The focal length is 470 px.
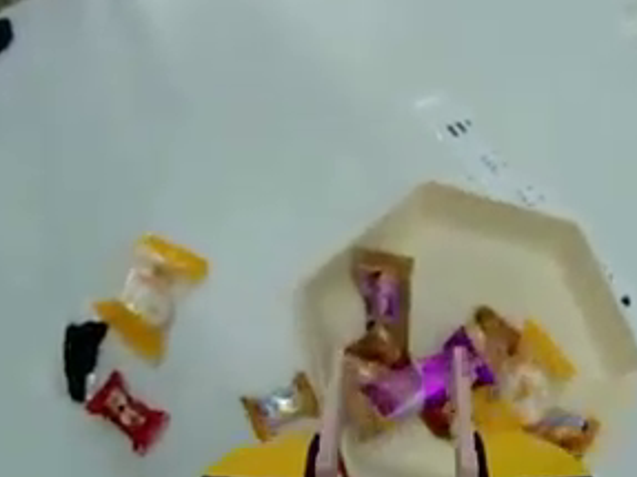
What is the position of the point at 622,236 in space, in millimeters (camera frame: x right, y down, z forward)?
(244, 1, 324)

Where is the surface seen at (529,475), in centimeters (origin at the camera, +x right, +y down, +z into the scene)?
(4.0, 4.8, 7.8)

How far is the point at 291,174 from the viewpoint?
345mm

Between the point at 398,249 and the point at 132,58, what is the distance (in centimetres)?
31.9

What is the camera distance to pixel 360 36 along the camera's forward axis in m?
0.44

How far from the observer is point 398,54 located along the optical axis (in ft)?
1.39

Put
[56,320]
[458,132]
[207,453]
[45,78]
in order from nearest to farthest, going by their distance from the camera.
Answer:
[207,453] → [56,320] → [458,132] → [45,78]

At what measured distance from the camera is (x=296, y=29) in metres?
0.44

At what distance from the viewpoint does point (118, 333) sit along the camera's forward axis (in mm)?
277

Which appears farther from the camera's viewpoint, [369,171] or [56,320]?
[369,171]

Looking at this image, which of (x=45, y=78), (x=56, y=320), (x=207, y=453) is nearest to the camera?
(x=207, y=453)

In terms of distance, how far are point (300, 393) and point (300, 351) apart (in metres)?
0.03

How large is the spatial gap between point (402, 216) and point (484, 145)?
0.12 meters

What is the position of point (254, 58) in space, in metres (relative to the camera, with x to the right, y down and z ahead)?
(-0.064, -0.165, 0.413)

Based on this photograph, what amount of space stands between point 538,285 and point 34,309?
349 millimetres

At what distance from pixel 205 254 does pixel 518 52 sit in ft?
1.24

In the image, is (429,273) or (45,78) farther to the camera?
(45,78)

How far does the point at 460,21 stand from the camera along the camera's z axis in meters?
0.46

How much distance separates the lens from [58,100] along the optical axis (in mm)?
383

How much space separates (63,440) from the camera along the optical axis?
240 millimetres

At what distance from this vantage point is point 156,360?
0.27 metres

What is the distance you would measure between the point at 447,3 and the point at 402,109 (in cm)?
20.6

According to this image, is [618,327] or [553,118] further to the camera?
[553,118]
